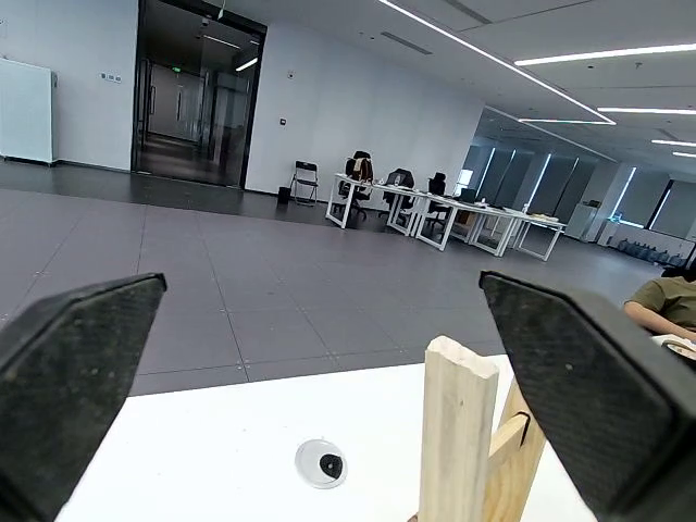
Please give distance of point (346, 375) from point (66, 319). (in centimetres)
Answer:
About 47.5 centimetres apart.
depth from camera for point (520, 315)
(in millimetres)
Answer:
It's roughly 78 millimetres from the lens.
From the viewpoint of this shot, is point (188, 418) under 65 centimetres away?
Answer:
yep
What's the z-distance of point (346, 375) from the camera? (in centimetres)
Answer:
Roughly 50.8 centimetres.
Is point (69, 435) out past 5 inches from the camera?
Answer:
nope
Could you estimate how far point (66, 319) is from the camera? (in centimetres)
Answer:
Looks like 6.1 centimetres.
